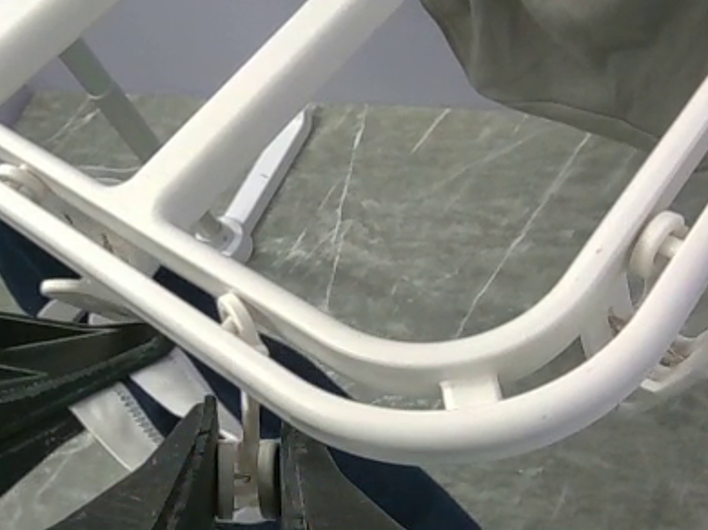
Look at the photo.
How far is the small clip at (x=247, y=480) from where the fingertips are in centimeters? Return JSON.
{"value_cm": 1.8}
